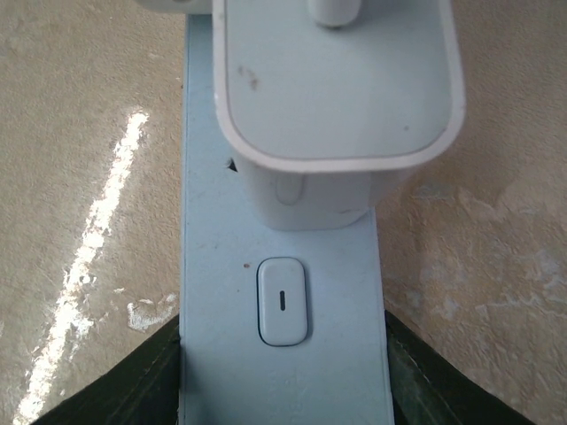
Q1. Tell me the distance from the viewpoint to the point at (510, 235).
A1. I'd estimate 10.3 centimetres.

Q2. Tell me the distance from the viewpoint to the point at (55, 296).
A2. I'd estimate 10.2 centimetres.

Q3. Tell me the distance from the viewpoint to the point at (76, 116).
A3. I'd estimate 11.4 centimetres.

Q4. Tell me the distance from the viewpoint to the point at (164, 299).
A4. I'd estimate 10.1 centimetres.

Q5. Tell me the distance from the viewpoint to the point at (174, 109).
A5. I'd estimate 11.3 centimetres.

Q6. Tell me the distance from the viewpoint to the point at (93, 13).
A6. I'd estimate 12.1 centimetres.

